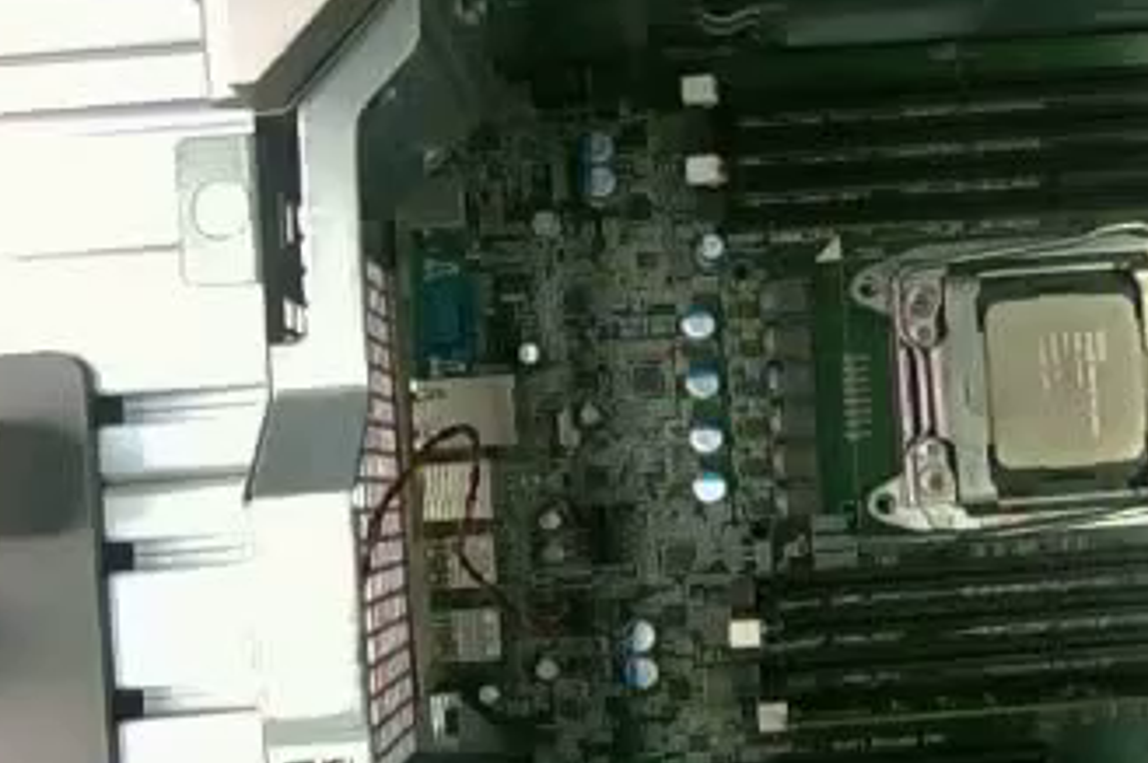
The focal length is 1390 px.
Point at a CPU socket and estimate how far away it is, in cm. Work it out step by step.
Pixel: (1058, 362)
Opposite edges: (1045, 243), (1064, 522)
Size in pixels = sqrt((1064 - 1045)^2 + (522 - 243)^2) = 280 px
Physical size: about 7.2 cm
Distance = focal length * physical size / size in pixels = 1390 * 7.2 / 280 = 35.7 cm
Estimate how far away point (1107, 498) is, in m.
0.35
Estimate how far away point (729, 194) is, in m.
0.36
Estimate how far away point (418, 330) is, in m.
0.34
